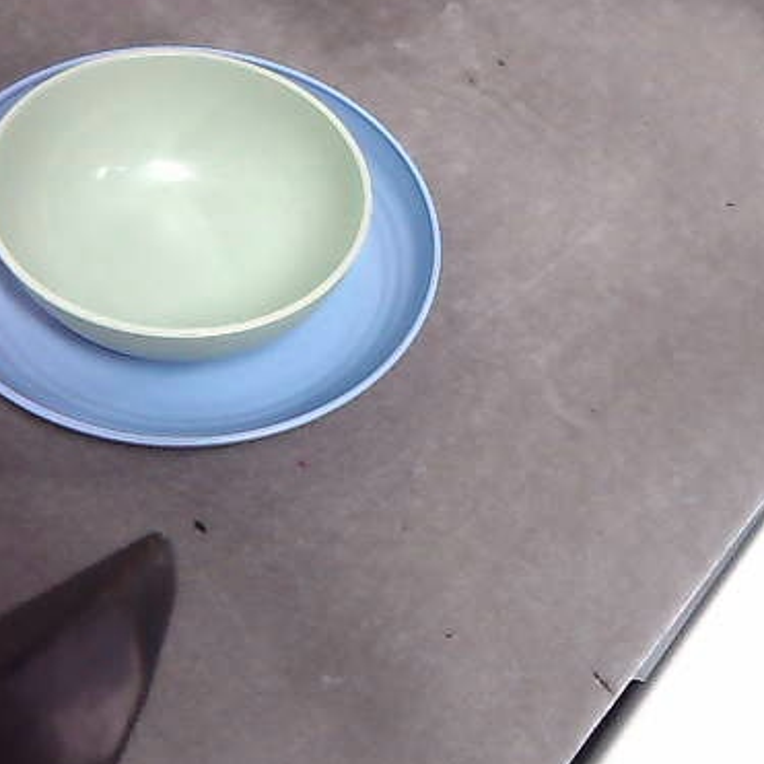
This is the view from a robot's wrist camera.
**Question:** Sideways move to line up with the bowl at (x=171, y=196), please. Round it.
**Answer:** left by 15 centimeters

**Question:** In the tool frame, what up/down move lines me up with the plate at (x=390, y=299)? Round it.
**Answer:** down by 6 centimeters

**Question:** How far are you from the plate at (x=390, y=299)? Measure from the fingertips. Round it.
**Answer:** 29 centimeters

